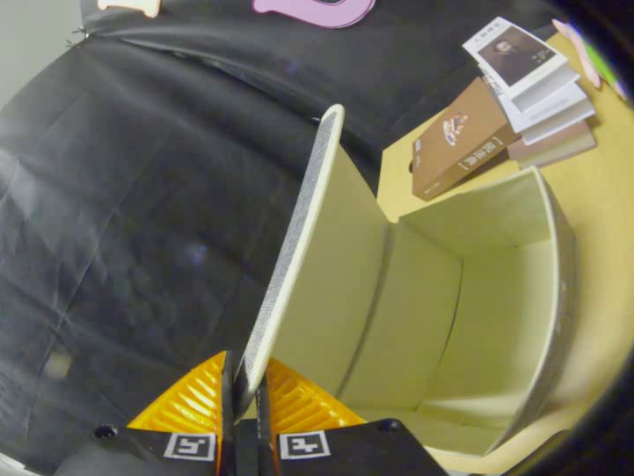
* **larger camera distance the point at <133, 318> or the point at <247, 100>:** The point at <247, 100>
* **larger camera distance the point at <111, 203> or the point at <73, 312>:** The point at <111, 203>
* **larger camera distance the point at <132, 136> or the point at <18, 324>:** The point at <132, 136>
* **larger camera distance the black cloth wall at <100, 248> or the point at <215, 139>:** The point at <215, 139>
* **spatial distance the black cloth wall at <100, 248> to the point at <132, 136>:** 0.403 metres
